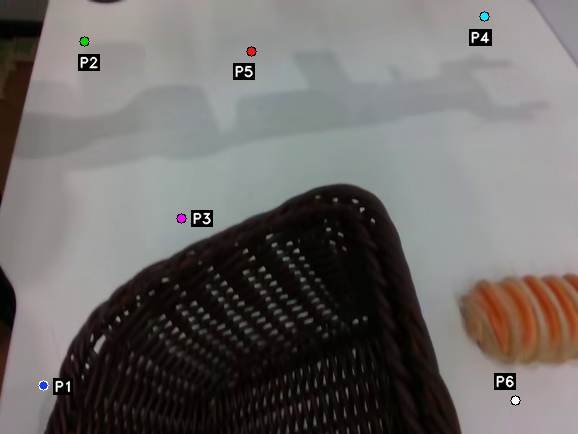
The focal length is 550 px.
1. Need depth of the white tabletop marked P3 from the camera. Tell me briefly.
Close to 16.6 inches.
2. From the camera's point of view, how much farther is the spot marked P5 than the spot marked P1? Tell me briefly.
The spot marked P5 is 9.0 inches farther back.
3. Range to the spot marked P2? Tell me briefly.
20.9 inches or so.
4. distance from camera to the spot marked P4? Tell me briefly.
It's about 26.6 inches away.
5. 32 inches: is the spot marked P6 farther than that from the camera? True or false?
False.
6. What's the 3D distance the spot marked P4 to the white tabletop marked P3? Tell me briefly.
I get 18.7 inches.
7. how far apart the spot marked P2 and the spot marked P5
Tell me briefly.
~6.3 inches
